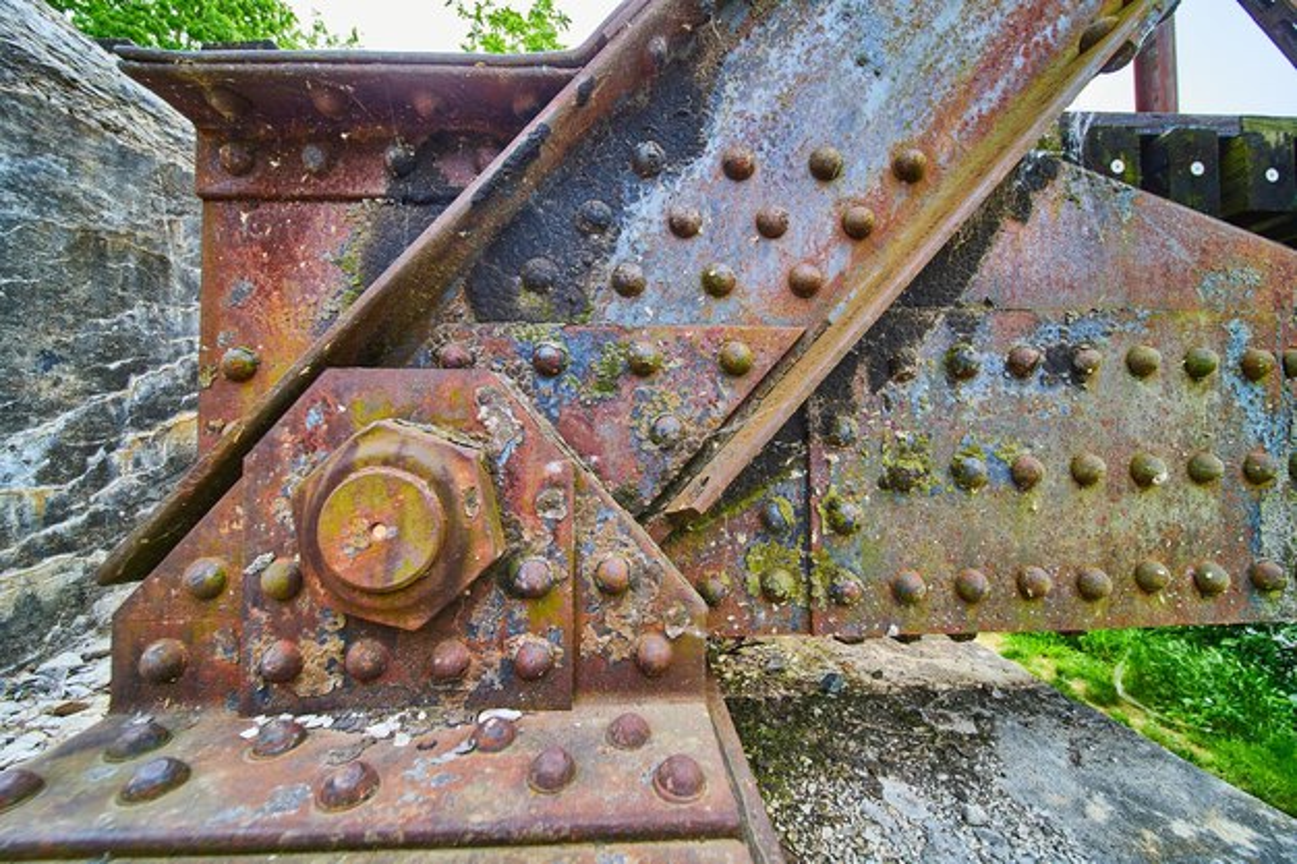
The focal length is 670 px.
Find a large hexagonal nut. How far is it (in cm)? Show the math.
Pixel: (396, 525)
Opposite edges: (307, 581), (485, 469)
Size in the image = sqrt((485 - 307)^2 + (581 - 469)^2) = 210 px
True size: about 17.0 cm
Depth = focal length * true size / size in the image = 670 * 17.0 / 210 = 54.2 cm
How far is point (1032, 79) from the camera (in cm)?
73.7
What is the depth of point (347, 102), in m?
0.710
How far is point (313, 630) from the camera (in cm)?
57.5
